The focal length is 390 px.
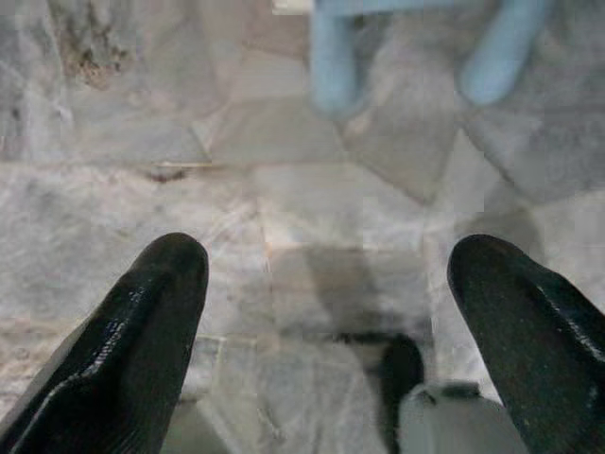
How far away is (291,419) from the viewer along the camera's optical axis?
26.48 inches

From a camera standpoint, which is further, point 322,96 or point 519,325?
point 322,96

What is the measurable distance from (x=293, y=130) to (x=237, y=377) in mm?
468

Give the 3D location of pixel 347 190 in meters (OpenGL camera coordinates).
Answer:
(0.078, 0.066, -0.704)

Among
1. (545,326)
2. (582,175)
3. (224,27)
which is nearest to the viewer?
(545,326)

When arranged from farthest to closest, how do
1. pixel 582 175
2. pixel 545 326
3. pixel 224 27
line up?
pixel 224 27, pixel 582 175, pixel 545 326

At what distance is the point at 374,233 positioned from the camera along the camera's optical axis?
27.14 inches

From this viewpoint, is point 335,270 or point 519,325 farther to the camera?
point 335,270

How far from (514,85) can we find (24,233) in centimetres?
100.7

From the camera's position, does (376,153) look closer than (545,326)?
No

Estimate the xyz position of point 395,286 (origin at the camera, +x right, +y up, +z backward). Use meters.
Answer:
(0.159, -0.104, -0.673)

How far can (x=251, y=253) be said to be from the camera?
71.7 cm

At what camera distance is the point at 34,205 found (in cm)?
80.5

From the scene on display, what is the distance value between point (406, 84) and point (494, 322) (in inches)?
27.66

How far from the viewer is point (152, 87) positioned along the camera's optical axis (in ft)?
2.617

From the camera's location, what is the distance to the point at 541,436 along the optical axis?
0.220ft

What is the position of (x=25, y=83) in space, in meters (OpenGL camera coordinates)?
(-0.612, 0.314, -0.842)

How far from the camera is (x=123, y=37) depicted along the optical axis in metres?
0.819

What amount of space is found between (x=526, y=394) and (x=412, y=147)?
26.26 inches

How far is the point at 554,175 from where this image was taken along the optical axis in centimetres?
66.0

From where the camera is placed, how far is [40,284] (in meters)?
0.781

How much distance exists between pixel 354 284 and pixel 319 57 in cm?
37.6

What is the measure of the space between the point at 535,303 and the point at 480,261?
0.071 ft
